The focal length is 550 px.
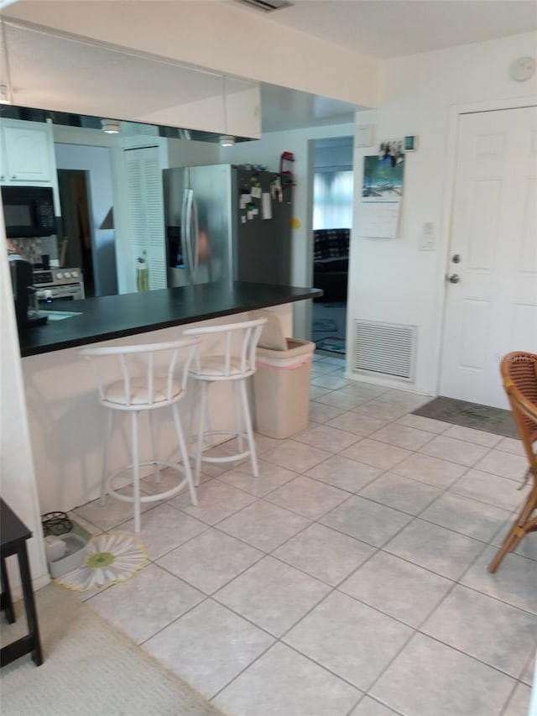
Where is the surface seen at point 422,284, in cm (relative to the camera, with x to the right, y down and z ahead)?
(119, -57, 424)

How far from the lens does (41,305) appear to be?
9.79ft

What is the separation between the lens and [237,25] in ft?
9.95

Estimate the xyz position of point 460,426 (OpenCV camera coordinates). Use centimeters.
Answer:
(132, 47, 376)

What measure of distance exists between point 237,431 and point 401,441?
42.2 inches

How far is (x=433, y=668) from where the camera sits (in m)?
1.78

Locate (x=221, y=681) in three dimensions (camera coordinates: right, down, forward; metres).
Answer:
(-0.15, 1.03, 1.74)

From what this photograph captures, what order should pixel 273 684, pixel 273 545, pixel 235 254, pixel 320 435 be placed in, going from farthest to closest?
pixel 235 254
pixel 320 435
pixel 273 545
pixel 273 684

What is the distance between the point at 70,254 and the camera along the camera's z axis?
601cm

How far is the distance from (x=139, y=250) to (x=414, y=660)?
484 cm

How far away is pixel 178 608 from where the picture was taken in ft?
6.73

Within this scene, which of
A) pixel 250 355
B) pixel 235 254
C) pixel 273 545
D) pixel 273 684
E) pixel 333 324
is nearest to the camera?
pixel 273 684

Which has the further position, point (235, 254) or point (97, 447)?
point (235, 254)

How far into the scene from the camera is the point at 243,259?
4957 mm

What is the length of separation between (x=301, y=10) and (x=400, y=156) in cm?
145

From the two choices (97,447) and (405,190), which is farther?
(405,190)

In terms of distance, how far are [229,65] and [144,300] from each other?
1.40 meters

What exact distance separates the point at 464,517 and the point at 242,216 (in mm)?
3199

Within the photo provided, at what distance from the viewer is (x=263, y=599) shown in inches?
82.5

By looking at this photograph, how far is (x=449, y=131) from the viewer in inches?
153

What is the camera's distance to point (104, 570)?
2260mm

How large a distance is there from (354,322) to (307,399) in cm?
129

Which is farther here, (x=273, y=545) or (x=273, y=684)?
(x=273, y=545)
